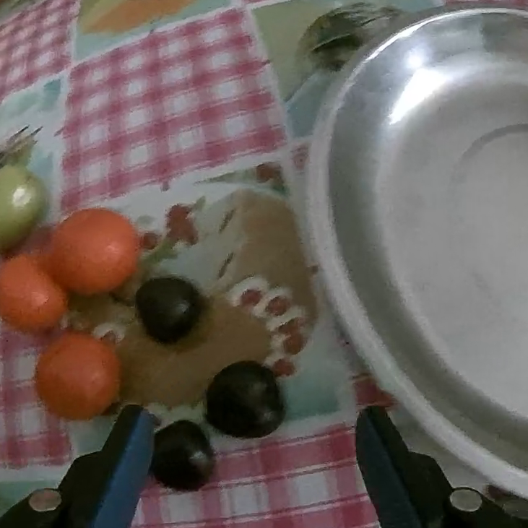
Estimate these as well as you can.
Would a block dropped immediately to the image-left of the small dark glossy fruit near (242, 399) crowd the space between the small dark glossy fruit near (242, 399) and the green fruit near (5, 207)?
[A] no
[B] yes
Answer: B
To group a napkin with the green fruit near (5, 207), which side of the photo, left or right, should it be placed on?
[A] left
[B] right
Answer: A
